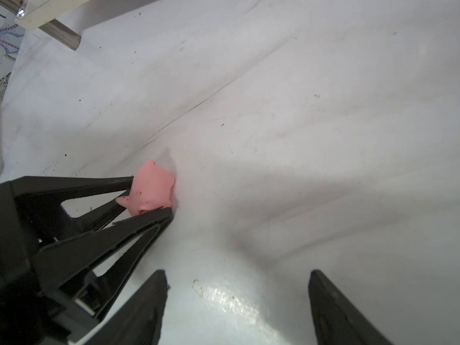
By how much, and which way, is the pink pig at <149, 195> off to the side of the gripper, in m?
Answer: left 0.065
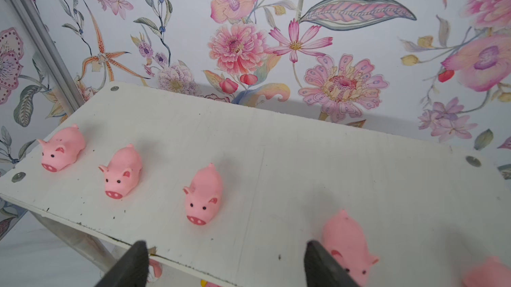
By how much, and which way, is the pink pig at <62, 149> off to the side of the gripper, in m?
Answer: left 0.169
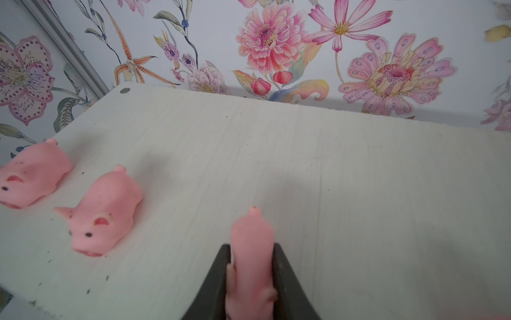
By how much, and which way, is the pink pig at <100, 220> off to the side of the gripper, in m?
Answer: left 0.084
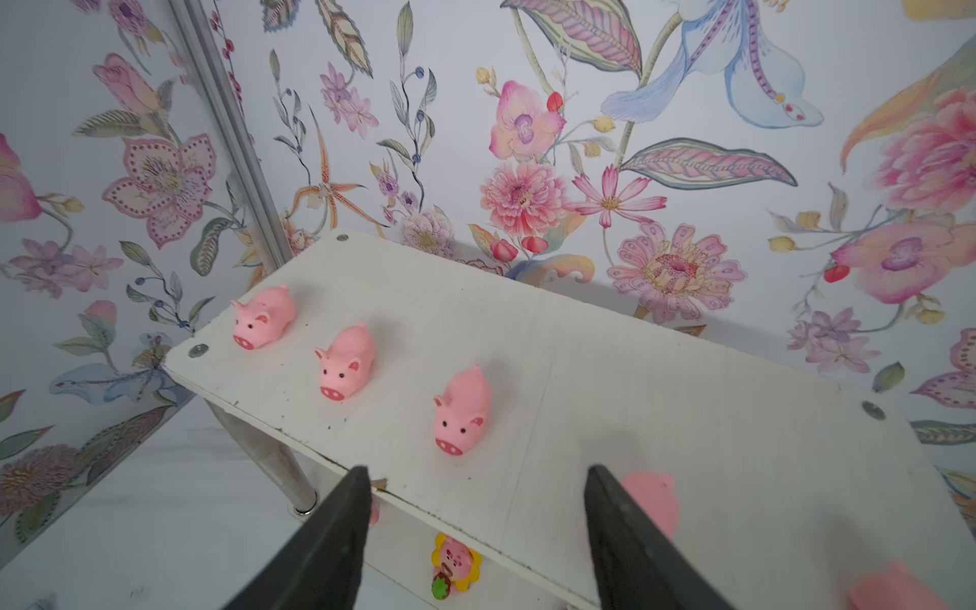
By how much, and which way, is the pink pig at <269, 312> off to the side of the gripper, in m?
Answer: left 0.152
